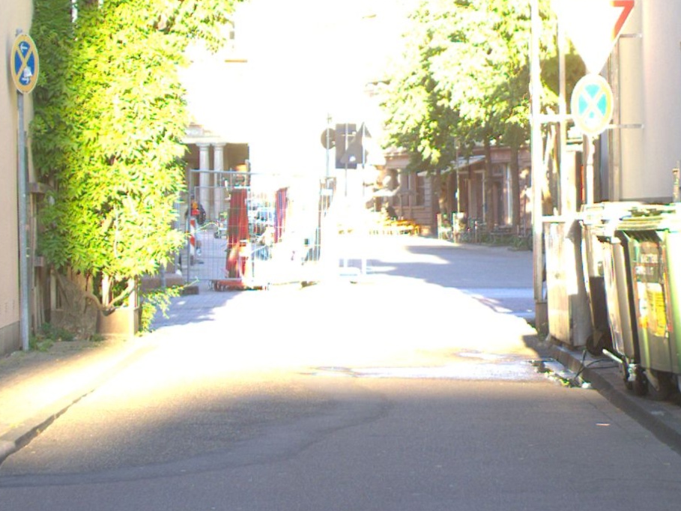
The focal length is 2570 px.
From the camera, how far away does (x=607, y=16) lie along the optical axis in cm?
2535

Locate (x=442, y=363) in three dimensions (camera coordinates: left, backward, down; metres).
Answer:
(-0.97, -24.36, 1.02)

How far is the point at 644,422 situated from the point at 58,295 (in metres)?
10.5

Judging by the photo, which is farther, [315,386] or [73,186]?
[73,186]

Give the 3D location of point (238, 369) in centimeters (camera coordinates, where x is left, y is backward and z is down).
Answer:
(89, -2248, 100)

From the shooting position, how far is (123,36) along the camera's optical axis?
27.5 metres

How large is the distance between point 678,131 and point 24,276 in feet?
20.7

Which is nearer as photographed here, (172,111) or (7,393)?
(7,393)

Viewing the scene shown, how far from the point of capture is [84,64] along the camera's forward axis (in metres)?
27.2

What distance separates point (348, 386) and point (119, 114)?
7062 millimetres

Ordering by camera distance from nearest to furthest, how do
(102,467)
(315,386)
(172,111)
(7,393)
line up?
(102,467) → (7,393) → (315,386) → (172,111)

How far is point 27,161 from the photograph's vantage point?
24.6 m

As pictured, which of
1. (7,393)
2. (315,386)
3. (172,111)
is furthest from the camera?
(172,111)

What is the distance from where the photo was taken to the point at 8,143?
2314 centimetres

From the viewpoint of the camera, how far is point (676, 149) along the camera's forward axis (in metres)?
24.6

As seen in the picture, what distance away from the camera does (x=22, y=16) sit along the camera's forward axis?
24.4 meters

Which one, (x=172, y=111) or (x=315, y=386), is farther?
(x=172, y=111)

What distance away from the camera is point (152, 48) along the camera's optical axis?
27154 millimetres

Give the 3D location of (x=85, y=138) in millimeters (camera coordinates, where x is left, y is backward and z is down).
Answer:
(2689, -26984, -1216)

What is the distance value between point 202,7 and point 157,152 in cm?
180

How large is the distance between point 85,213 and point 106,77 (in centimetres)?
147

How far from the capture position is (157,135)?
2695cm

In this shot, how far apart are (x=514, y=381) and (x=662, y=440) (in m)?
5.13
